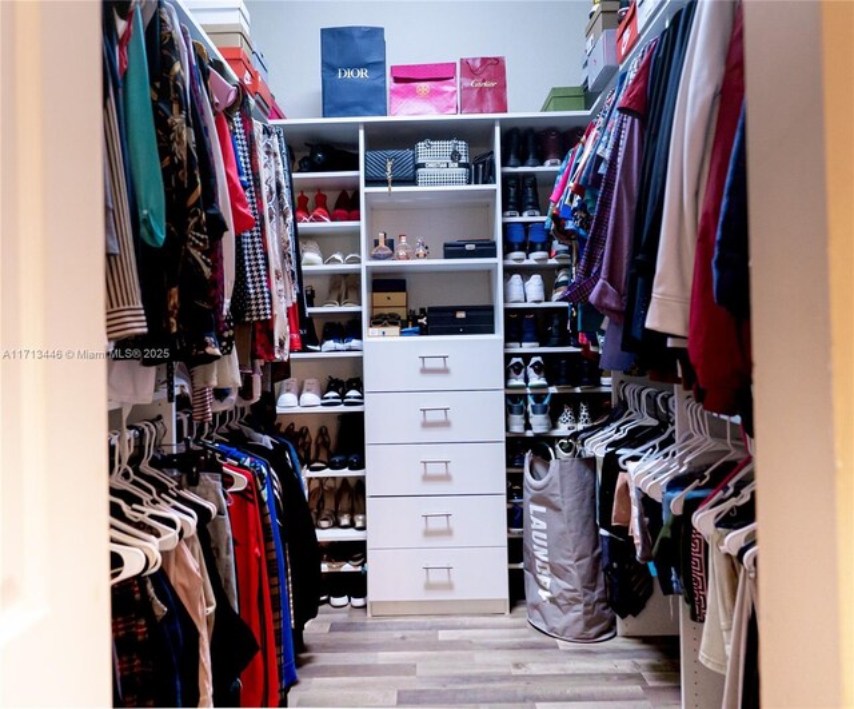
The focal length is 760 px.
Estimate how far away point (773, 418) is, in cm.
131.7
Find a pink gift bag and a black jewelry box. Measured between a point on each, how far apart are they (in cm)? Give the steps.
Pink gift bag: pixel (423, 90), depth: about 332.8 cm
Black jewelry box: pixel (461, 321), depth: about 325.3 cm
Offset in the image plane: about 103.0 cm
Depth offset = 332.8 - 325.3 = 7.5 cm
Straight-line distance = sqrt(offset in the image plane^2 + depth offset^2) = sqrt(103.0^2 + 7.5^2) = 103.3 cm
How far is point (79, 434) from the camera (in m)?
1.310
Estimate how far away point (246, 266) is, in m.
2.209
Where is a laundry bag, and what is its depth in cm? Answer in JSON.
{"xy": [563, 550], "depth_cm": 294.9}
